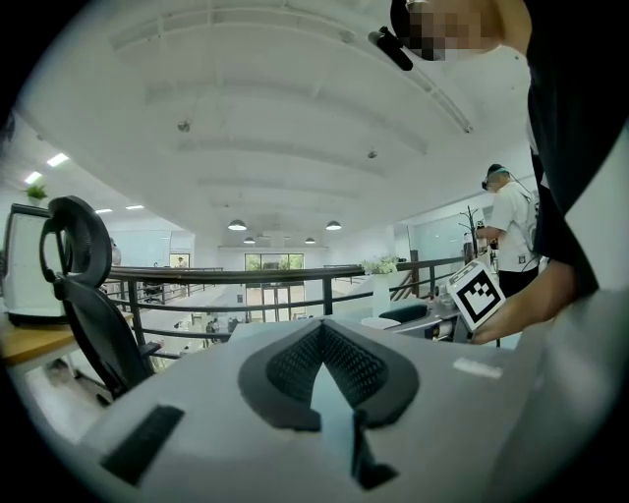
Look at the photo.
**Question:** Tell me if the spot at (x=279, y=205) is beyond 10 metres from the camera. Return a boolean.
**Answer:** false

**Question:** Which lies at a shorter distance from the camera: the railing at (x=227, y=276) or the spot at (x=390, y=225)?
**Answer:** It looks like the railing at (x=227, y=276) is nearer.

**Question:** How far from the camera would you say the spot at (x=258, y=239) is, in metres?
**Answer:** About 6.029 metres from the camera.

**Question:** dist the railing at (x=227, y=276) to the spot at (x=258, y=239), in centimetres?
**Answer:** My estimate is 562.3 centimetres.

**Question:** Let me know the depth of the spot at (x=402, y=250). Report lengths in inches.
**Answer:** Estimated at 197.2 inches.

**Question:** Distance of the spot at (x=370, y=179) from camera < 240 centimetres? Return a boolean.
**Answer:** false

